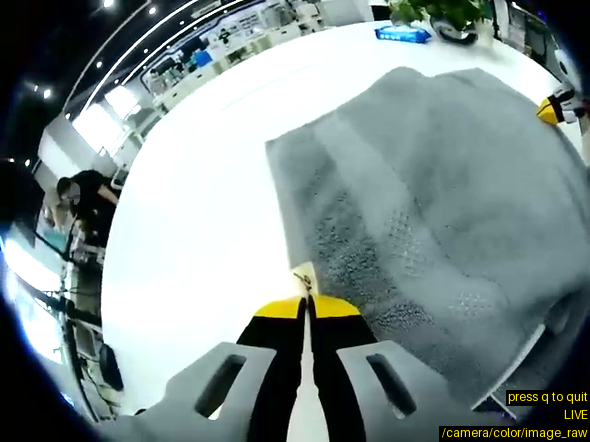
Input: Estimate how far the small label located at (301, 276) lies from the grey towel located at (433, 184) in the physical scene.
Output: Measured point to point, the grey towel located at (433, 184) and the small label located at (301, 276) are 11.5 centimetres apart.
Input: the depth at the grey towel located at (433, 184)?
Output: In camera coordinates, the grey towel located at (433, 184) has a depth of 11.5 centimetres.
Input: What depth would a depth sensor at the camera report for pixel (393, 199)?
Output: Pixel (393, 199) is at a depth of 12.8 centimetres.
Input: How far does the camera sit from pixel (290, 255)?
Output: Along the camera's viewing axis, pixel (290, 255) is 14.6 centimetres out.
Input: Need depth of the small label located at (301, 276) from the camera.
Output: The camera sees the small label located at (301, 276) at a depth of 13.3 centimetres.
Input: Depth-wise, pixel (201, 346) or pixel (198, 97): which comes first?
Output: Between pixel (201, 346) and pixel (198, 97), the lens is nearest to pixel (201, 346).
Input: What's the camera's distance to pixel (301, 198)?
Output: The scene depth at pixel (301, 198) is 16.6 centimetres.
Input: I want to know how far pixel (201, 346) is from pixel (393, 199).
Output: The direct distance between pixel (201, 346) and pixel (393, 199) works out to 20.3 centimetres.
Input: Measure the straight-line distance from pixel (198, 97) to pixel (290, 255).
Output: Pixel (290, 255) lies at a distance from pixel (198, 97) of about 74.3 centimetres.
